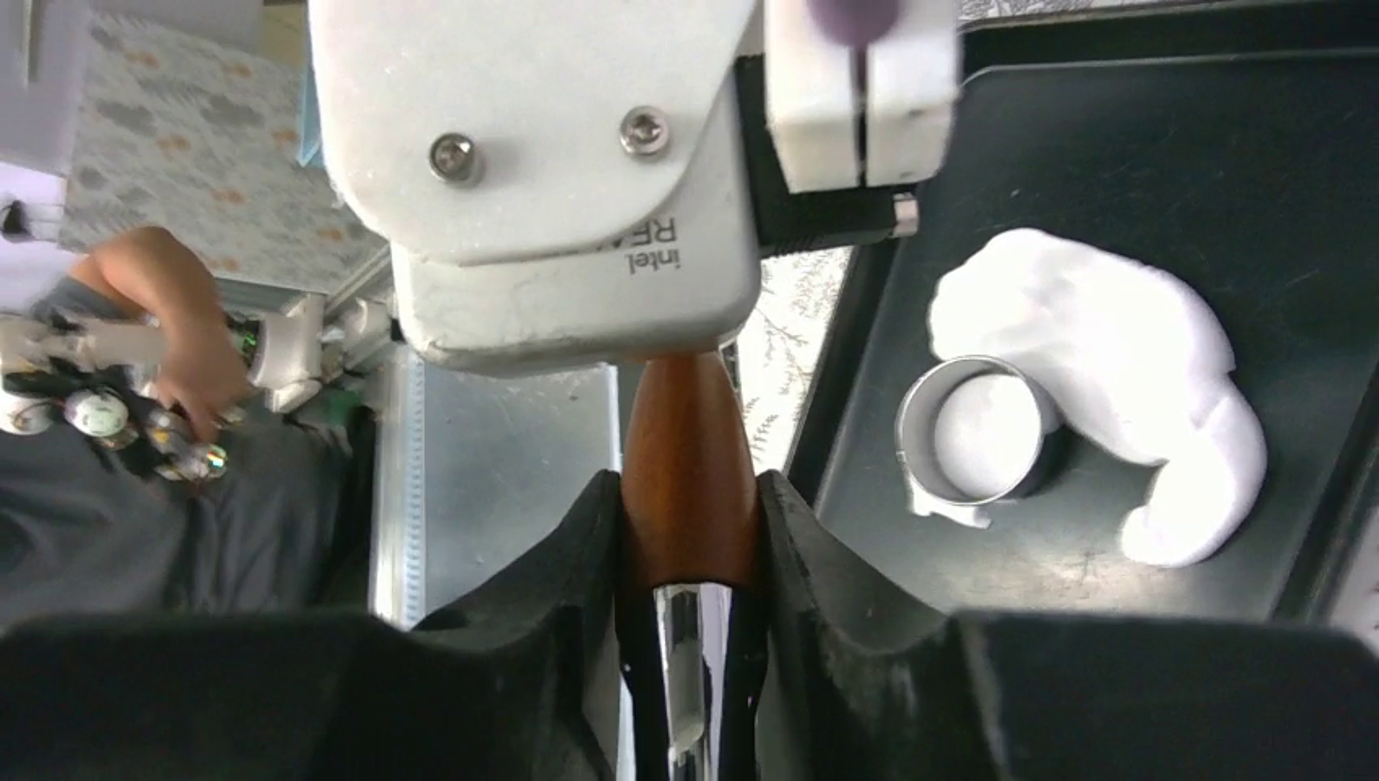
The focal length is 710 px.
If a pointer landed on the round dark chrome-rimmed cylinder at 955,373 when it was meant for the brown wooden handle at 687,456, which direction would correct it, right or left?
Left
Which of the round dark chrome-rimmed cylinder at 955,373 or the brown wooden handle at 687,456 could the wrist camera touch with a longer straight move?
The round dark chrome-rimmed cylinder
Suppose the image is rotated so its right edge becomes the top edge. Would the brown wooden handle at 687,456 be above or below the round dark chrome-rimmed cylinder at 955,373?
Below
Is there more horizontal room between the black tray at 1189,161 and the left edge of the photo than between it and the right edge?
Yes
